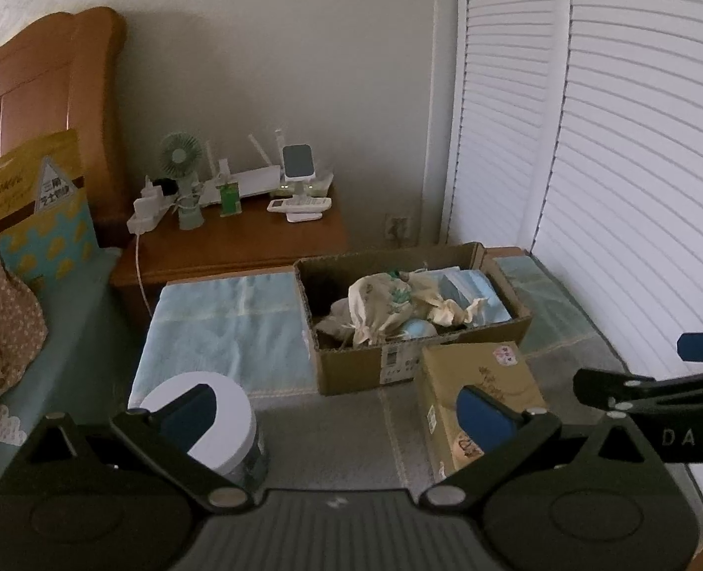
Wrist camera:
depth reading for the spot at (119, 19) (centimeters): 57.7
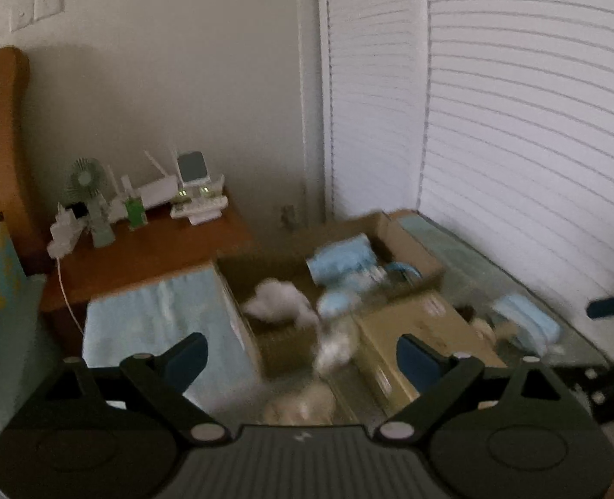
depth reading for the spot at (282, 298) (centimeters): 32.6
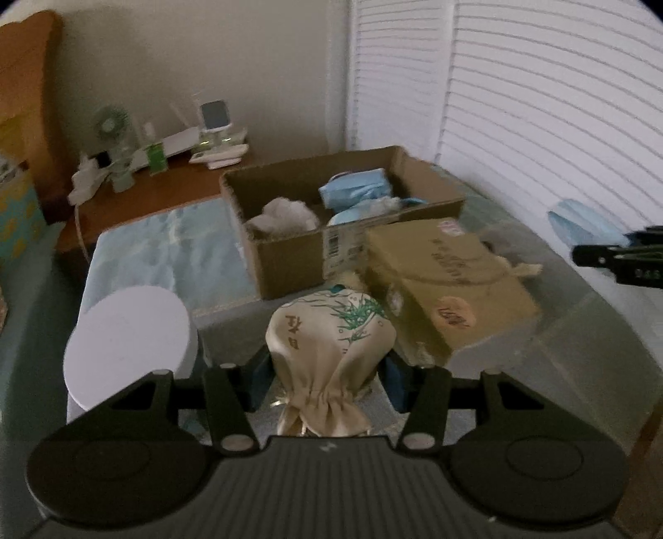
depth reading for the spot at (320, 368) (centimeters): 12.8
